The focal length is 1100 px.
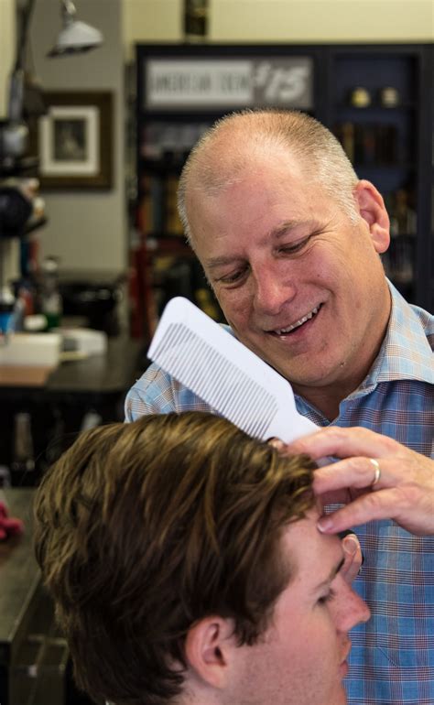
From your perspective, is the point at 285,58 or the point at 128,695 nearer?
the point at 128,695

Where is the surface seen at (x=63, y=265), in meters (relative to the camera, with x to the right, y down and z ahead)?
(-1.18, -0.67, 8.50)

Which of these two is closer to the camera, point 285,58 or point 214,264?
point 214,264

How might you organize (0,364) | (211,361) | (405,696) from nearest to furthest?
(211,361), (405,696), (0,364)

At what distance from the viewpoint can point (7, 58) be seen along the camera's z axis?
5.91 meters

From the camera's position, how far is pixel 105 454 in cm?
129

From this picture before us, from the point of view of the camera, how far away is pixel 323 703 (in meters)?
1.34

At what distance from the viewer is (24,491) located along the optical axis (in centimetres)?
322

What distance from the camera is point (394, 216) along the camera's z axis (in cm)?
864

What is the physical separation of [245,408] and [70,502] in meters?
0.23

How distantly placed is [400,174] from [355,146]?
0.47 meters

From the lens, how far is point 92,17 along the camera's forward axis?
8.06 metres

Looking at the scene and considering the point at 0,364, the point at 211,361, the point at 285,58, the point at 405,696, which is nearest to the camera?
the point at 211,361

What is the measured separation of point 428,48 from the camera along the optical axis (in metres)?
8.39

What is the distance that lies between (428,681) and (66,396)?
9.81 ft

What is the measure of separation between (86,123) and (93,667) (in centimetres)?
727

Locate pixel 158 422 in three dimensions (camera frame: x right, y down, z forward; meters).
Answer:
(-0.07, 0.08, 1.32)

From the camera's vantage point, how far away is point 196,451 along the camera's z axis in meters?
1.26

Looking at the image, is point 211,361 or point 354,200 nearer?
point 211,361

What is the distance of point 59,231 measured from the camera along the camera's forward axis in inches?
331

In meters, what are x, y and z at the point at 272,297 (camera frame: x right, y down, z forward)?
(0.08, -0.08, 1.62)

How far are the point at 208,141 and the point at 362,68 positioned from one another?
739 centimetres

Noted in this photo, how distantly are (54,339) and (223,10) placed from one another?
4.82 m
